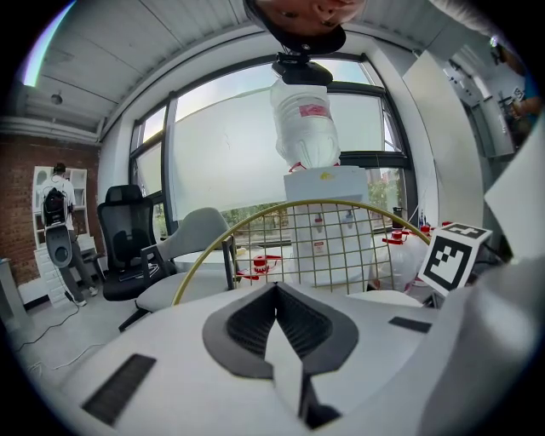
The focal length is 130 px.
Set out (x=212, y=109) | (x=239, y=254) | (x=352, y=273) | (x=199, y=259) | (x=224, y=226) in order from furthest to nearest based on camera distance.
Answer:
(x=212, y=109)
(x=239, y=254)
(x=224, y=226)
(x=352, y=273)
(x=199, y=259)

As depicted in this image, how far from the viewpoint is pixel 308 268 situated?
433 mm

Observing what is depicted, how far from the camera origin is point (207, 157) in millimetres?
1181

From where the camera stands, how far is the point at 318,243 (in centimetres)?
45.0

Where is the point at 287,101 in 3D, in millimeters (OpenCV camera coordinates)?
(60, -473, 413)

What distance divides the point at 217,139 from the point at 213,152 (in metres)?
0.151

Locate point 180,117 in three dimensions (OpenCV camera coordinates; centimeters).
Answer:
(-116.8, -128.7, 116.6)

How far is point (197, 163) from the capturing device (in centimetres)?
120.5

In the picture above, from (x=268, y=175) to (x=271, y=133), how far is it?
0.413 m

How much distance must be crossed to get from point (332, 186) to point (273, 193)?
2.535ft

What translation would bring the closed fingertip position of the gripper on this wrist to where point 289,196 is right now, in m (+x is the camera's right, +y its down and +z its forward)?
(0.049, -0.123, 0.300)

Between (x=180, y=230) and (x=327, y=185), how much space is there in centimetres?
83.4

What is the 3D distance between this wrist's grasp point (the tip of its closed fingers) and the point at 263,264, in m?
0.476

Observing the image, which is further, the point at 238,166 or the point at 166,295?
the point at 238,166

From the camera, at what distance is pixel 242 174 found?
3.783ft

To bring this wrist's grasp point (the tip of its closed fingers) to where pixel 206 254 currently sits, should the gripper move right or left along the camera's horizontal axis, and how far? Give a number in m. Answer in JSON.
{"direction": "left", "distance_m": 0.155}

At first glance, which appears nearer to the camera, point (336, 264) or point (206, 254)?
point (206, 254)

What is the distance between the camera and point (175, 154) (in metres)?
1.233

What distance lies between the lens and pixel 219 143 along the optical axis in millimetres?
1145

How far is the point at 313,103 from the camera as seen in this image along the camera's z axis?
0.388 m

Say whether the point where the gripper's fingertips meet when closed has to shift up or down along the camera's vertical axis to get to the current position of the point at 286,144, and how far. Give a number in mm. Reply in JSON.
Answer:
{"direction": "up", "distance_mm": 354}

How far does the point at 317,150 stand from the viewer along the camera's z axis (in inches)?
17.08

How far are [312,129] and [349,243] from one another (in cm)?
43.8

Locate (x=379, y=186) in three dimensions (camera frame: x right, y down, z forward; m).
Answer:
(1.076, -0.311, 1.051)

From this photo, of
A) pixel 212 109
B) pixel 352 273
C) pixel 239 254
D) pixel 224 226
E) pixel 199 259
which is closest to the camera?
pixel 199 259

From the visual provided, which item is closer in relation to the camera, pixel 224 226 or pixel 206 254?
pixel 206 254

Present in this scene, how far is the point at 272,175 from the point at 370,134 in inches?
41.96
